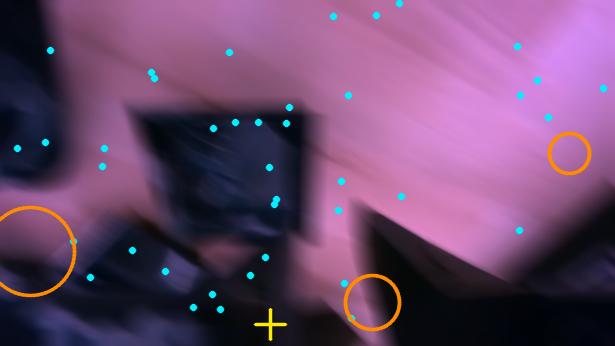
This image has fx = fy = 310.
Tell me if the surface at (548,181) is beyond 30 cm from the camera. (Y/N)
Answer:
N
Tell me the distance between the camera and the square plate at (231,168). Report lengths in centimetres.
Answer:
12.9 cm
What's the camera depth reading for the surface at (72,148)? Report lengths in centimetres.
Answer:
13.0 cm
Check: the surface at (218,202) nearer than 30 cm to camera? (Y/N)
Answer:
Y
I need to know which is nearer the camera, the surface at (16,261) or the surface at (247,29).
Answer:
the surface at (247,29)
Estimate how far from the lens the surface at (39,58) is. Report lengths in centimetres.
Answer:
10.2 cm
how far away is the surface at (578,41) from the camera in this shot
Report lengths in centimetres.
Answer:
11.1 cm
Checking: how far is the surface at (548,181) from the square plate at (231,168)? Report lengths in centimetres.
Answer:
14.4 cm
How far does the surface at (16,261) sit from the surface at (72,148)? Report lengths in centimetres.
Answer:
8.7 cm
